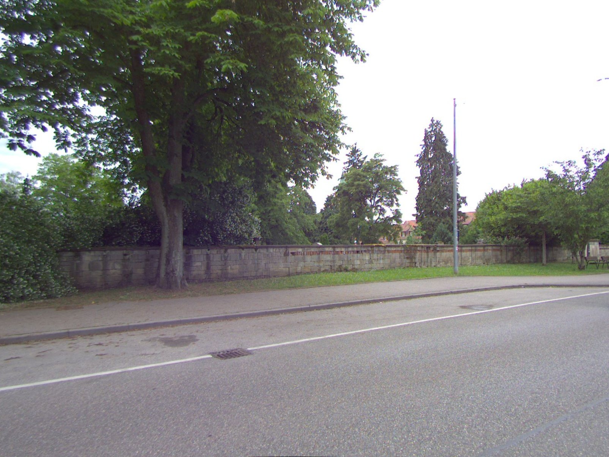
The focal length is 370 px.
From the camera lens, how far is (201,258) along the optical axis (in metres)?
14.3

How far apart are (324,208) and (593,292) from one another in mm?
60003

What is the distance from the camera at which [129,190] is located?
38.6ft

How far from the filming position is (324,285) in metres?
12.9

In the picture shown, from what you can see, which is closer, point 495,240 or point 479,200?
point 495,240

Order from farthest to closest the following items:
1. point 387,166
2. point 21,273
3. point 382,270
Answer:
point 387,166 > point 382,270 > point 21,273

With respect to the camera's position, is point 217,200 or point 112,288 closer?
point 112,288

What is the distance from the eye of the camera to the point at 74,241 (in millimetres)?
12092

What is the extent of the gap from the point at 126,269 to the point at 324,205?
6021 cm

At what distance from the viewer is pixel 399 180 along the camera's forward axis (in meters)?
58.6

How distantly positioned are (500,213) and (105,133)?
23.5 m

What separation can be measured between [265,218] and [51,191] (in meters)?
31.8

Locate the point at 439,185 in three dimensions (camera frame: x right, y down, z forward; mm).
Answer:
(19417, -5937, 54429)

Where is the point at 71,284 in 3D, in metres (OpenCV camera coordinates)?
(-6.69, 1.55, 10.56)

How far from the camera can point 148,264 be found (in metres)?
13.3

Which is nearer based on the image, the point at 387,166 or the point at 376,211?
the point at 387,166

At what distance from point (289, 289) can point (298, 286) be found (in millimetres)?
710

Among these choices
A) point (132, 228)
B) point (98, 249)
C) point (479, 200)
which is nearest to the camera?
point (98, 249)

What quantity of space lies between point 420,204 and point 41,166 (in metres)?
53.3

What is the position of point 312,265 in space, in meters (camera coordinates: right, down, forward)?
(0.36, 1.65, 17.27)

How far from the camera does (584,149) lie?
67.5 ft

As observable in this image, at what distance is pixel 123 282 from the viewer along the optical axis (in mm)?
12763

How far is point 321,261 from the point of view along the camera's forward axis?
57.7 feet
